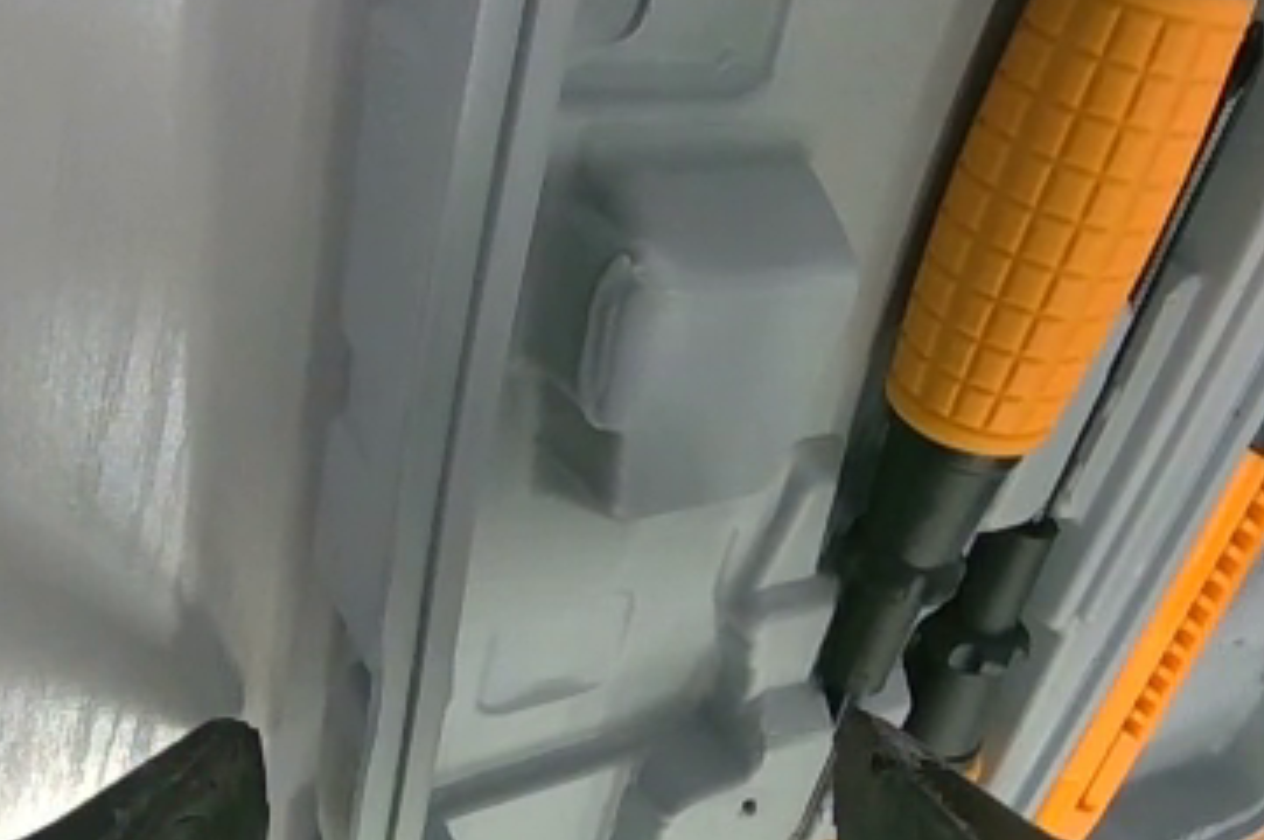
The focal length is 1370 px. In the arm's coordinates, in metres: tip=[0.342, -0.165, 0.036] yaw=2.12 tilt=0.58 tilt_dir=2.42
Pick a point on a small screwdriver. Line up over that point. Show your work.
Small screwdriver: at (1104, 85)
Spot straight below the gripper: (478, 672)
Error right in the picture ~ 0.063 m
Error up in the picture ~ 0.061 m
Picture right, in the arm's axes = (cos(yaw), sin(yaw)) = (cos(2.12), sin(2.12)) = (-0.522, 0.853)
Picture up, in the arm's axes = (-sin(yaw), cos(yaw)) = (-0.853, -0.522)
Move = error right * picture right + error up * picture up = 0.063 * (-0.522, 0.853) + 0.061 * (-0.853, -0.522) = (-0.085, 0.022) m
Goal = tip + move = (0.342, -0.165) + (-0.085, 0.022) = (0.257, -0.143) m
Length of the move = sqrt((-0.085)**2 + 0.022**2) = 0.088 m
Lined up to begin with (within 0.02 m)? 0.088 >= 0.02, so no
